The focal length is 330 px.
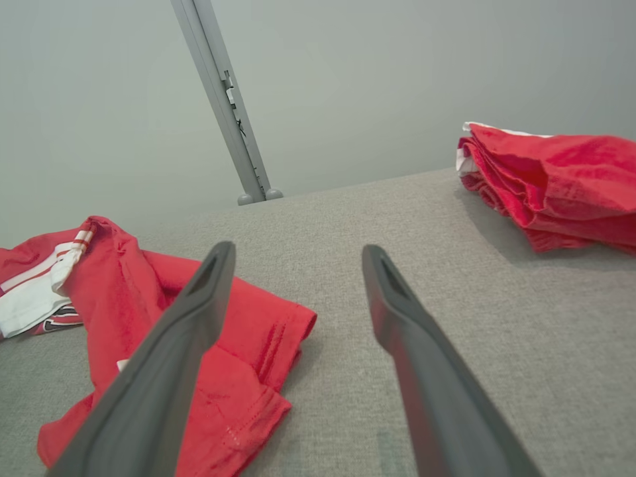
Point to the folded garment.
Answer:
[595, 179]

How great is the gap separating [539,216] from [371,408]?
0.515ft

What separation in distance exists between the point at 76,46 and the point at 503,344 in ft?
2.704

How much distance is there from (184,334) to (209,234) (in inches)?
12.71

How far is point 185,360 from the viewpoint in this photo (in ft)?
0.223

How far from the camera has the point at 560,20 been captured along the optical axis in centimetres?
52.9

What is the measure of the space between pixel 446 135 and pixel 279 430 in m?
0.634

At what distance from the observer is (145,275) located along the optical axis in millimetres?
233

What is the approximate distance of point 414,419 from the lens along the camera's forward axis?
68 millimetres

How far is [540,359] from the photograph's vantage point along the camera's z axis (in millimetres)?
180

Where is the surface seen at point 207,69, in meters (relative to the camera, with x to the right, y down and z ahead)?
(-0.215, -0.328, 0.609)

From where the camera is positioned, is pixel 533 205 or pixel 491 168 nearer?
pixel 533 205

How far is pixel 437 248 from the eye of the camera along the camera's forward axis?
0.267 meters

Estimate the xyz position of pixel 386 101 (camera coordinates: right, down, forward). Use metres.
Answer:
(0.131, -0.264, 0.625)

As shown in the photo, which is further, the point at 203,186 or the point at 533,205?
the point at 203,186

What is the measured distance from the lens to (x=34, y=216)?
841mm

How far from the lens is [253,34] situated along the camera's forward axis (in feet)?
1.874

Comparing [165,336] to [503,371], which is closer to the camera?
[165,336]
